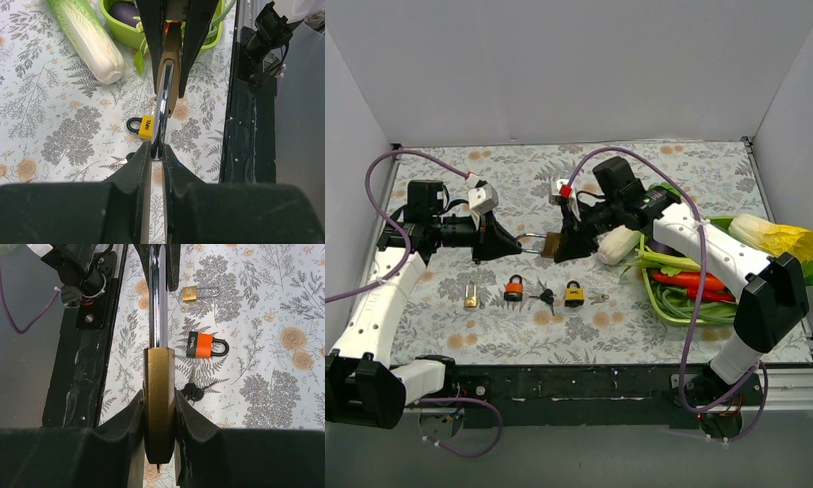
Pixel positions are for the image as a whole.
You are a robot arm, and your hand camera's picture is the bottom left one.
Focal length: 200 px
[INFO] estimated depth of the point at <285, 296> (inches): 13.9
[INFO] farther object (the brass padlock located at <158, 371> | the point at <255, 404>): point at <255, 404>
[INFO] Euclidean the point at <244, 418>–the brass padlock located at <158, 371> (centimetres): 28.0
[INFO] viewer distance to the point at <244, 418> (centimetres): 32.0
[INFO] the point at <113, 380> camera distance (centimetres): 39.1
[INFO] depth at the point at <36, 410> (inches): 16.4
